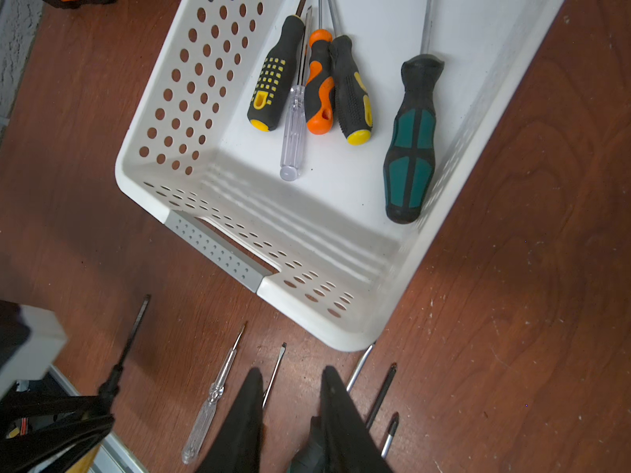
Prompt: Straight-line distance, point x=542, y=130 to point x=541, y=256 (centimeters)? Digits only.
Response: 7.8

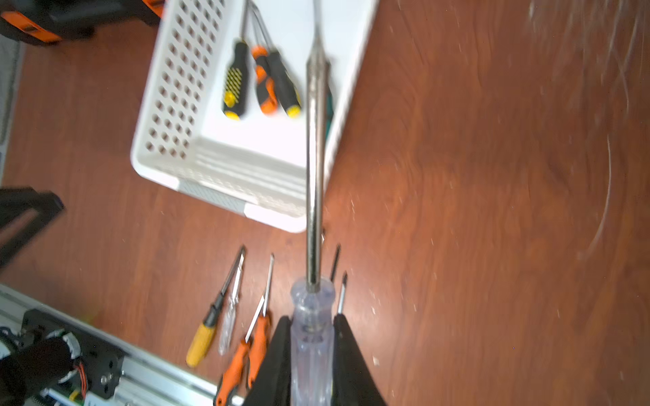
Prompt: Straight-line distance, point x=368, y=313 to point x=377, y=371 (centimeters)? Digits only.
Response: 6.6

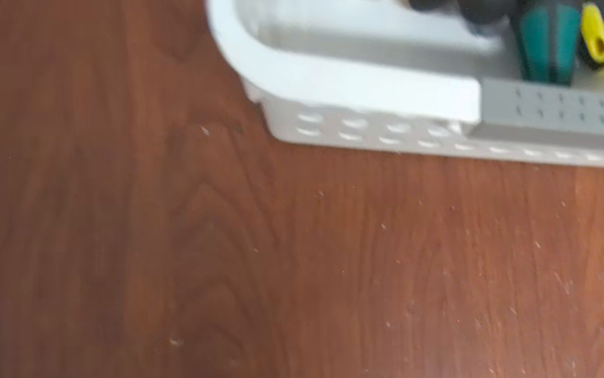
Prompt: Straight-line distance, point x=525, y=207 to point x=428, y=315 (centimeters)? Digits only.
Response: 6.3

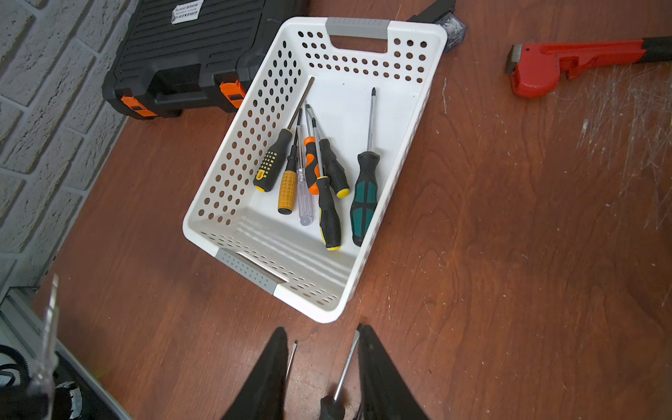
Prompt: Straight-line distance, point x=228, y=66 to point x=488, y=301 (centimeters)? Digits only.
Response: 41.8

